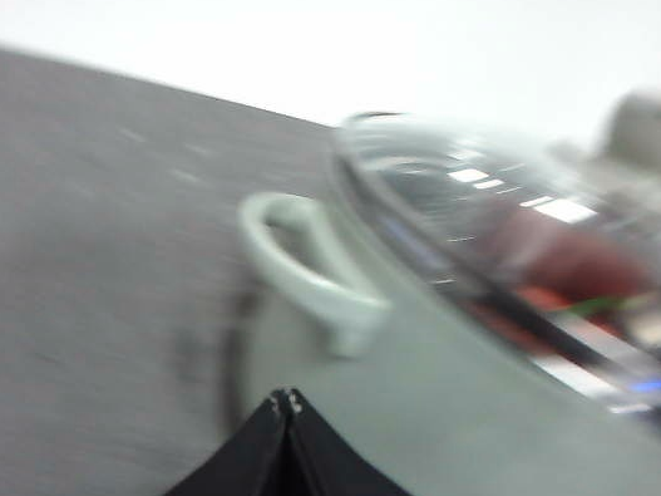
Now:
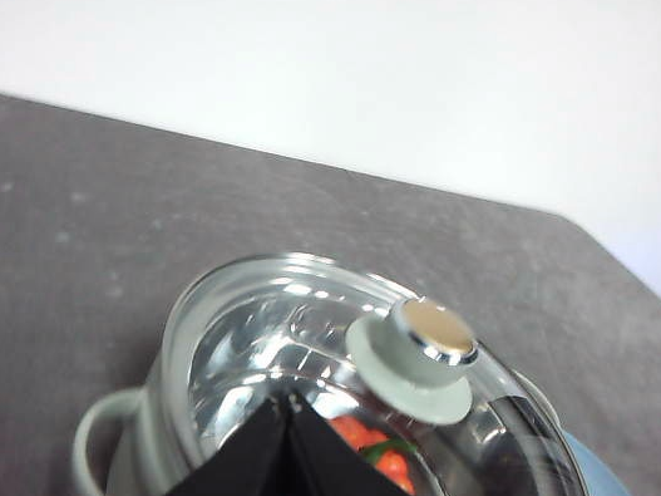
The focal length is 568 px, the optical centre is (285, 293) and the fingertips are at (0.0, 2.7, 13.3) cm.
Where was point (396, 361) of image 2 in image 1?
[637, 153]
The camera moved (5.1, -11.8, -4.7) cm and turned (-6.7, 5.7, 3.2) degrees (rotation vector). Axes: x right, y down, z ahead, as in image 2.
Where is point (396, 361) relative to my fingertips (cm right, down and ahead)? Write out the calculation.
Same point in image 1: (637, 153)
Lens distortion: small
Corrected for the turn = (637, 153) rotated by (6.7, -5.7, -3.2) degrees = (565, 72)
Disparity in y = 72 - 361 = -289 px
Pixels from centre = 72 - 293 = -221 px
Depth = (focal length · move down - pixels from centre · move ahead) / disparity = (568 · (-11.8) - (-221) · (-4.7)) / (-289) = (-6702.4 - 1038.7) / (-289) = -7741.1 / (-289) = 26.8 cm
Right of the camera = (x - centre x) · depth / focal length = (396 - 285) · 26.8 / 568 = 5.2 cm
Down from the camera = (y - centre y) · depth / focal length = (361 - 293) · 26.8 / 568 = 3.2 cm
From the fingertips = (right, down, depth) - fingertips = (5.2, 3.2, 26.8) - (0.0, 2.7, 13.3) = (5.2, 0.5, 13.5) cm
Between the fingers? no
